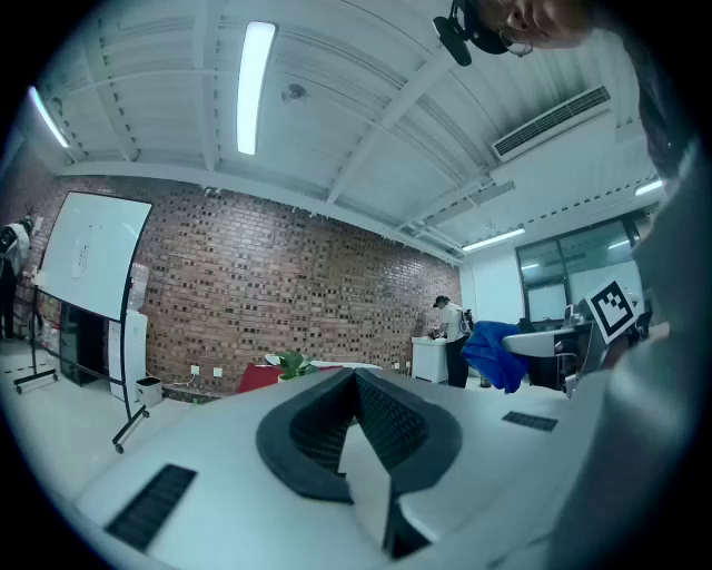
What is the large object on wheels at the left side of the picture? It is a whiteboard on a rolling stand.
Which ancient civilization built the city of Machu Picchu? The Inca built Machu Picchu in the 15th century.
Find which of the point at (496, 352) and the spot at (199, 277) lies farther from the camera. spot at (199, 277)
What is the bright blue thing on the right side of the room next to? It is next to a person dressed in a light top and dark trousers, who is standing by a white cabinet.
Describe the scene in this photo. This is a wide fisheye view of an office-like room with a brick wall, a white ceiling and long strip lights. A dark gripper is in front of the camera over a pale surface, and part of a person's face shows at the top right. Other people are standing farther back in the room, along with furniture and a leafy plant.
